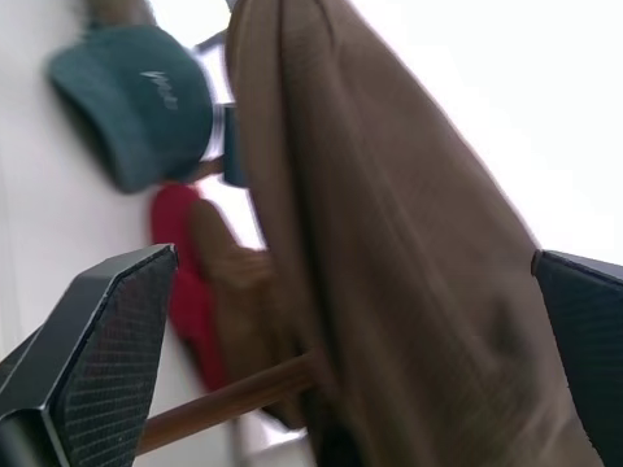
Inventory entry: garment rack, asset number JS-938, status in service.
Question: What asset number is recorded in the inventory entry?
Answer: The recorded asset number is JS-938.

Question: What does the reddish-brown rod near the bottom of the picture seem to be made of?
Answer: Apparently wood.

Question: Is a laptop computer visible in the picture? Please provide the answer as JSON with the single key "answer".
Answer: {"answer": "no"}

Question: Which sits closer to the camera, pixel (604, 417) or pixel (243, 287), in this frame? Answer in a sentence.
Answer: Comparing how far pixel (604, 417) and pixel (243, 287) are from the camera, the nearer is pixel (604, 417).

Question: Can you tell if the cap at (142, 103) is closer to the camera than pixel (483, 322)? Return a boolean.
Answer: False

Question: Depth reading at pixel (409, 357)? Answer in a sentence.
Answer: The camera's distance to pixel (409, 357) comes out to 9.2cm.

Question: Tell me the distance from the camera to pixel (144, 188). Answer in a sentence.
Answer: The depth at pixel (144, 188) is 55.5cm.

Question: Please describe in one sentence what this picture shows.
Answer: The picture shows a tilted, blurry view of a dark green cap, a large piece of brown fabric and some red and tan items hanging near a pale wall, with dark gripper fingers at the left and right edges.

